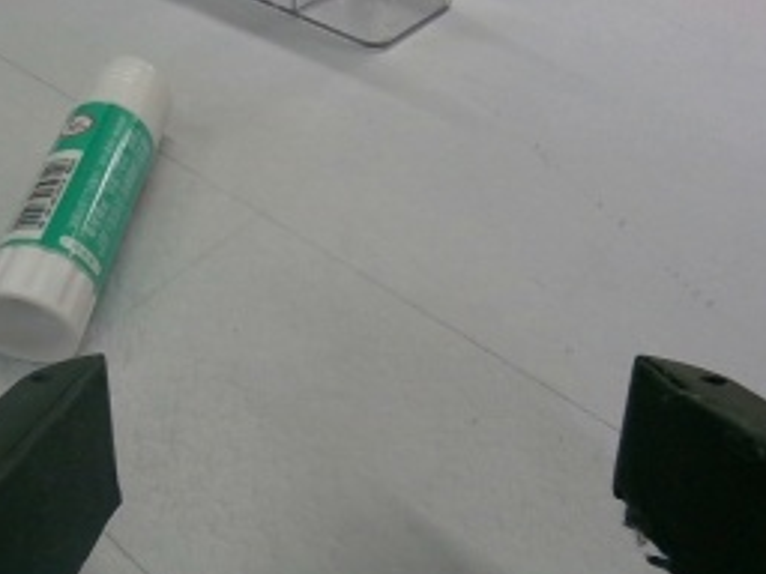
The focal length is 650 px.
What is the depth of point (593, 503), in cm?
14.0
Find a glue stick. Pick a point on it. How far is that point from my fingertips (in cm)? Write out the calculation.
Where the fingertips would meet: at (358, 404), depth: about 11.2 cm
Glue stick: at (73, 201), depth: about 15.2 cm
Forward = object depth - fingertip depth = 15.2 - 11.2 = 4.0 cm
Right of the fingertips: about -6.4 cm
Down from the fingertips: about -4.5 cm
Total distance = sqrt(forward^2 + right^2 + down^2) = sqrt(4.0^2 + (-6.4)^2 + (-4.5)^2) = 8.8 cm
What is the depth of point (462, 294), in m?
0.17
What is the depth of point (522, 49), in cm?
25.7
